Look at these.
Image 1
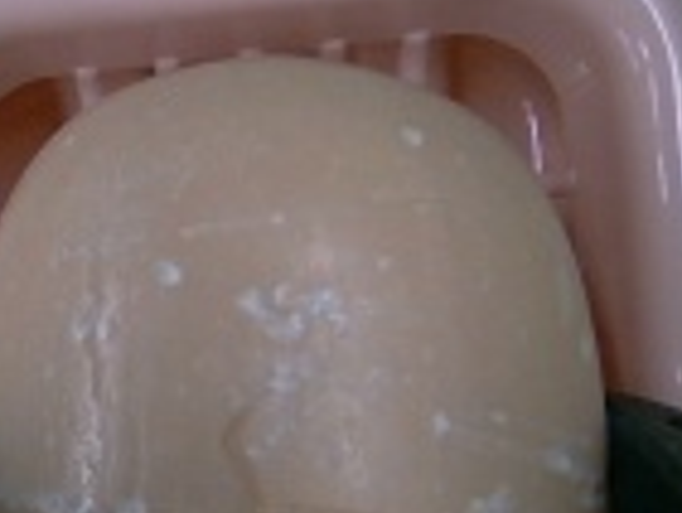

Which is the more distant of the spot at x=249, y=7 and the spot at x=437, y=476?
The spot at x=249, y=7
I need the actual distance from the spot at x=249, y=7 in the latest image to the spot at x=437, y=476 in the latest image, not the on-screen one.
Roughly 5.2 centimeters
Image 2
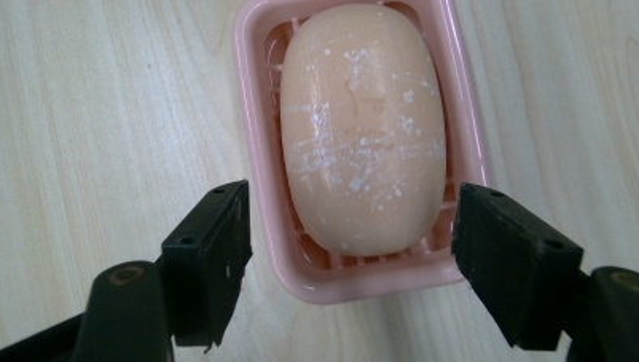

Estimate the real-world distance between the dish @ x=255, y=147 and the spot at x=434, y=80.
Roughly 6.8 centimeters
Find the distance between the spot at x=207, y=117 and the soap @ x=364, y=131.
Roughly 8.4 centimeters
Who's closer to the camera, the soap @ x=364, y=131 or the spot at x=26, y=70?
The soap @ x=364, y=131
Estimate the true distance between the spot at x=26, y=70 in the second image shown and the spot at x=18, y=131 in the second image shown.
Roughly 3.0 centimeters
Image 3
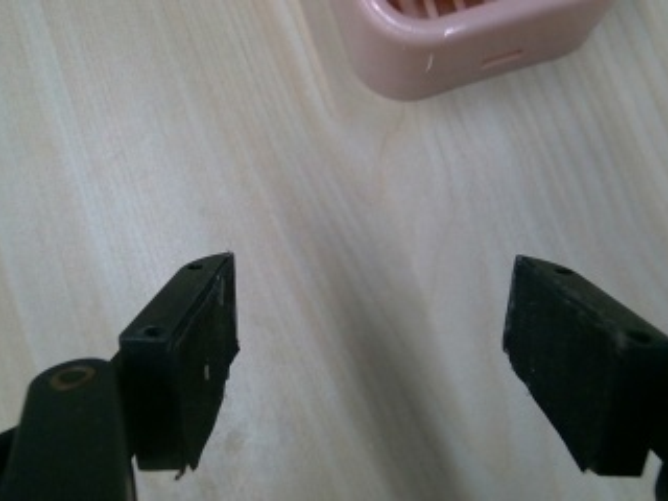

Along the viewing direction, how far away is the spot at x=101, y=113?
Roughly 15.8 centimeters
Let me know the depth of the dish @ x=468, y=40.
Roughly 12.4 centimeters
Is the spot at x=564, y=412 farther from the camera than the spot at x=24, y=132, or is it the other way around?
The spot at x=24, y=132
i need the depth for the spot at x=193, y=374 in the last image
Roughly 7.2 centimeters
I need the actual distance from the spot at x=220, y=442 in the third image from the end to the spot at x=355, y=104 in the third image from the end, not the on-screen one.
Roughly 2.8 centimeters
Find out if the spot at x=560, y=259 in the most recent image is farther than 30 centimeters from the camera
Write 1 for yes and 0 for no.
0
